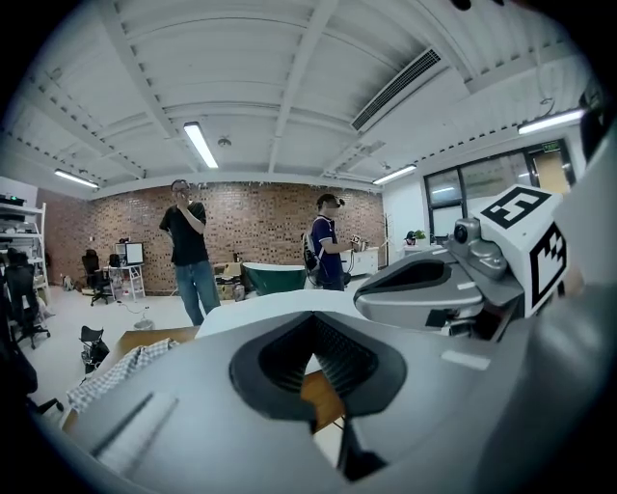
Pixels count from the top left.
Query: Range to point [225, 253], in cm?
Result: About 312.9cm from the camera.
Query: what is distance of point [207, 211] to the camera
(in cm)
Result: Roughly 312.0cm from the viewpoint.
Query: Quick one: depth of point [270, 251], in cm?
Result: Roughly 354.5cm from the viewpoint.
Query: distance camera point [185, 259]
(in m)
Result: Estimated at 1.231m.
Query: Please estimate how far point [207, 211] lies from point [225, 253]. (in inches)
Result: Best guess: 44.9in.
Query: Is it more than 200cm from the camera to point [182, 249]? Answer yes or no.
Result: No.
